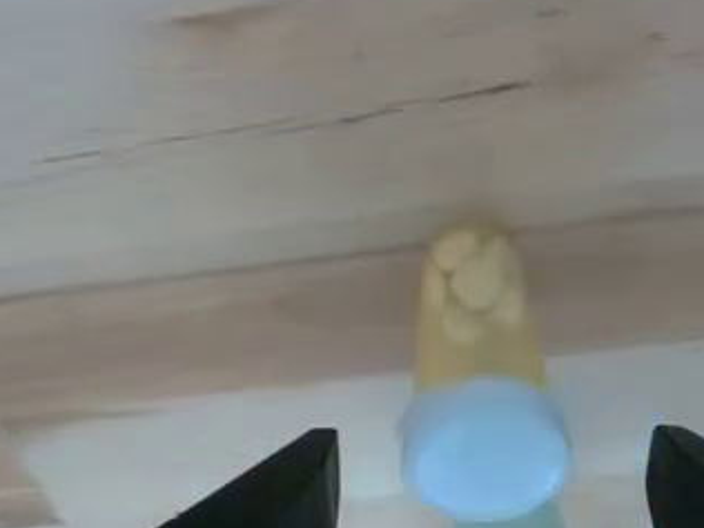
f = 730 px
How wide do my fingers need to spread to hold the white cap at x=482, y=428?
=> about 28 mm
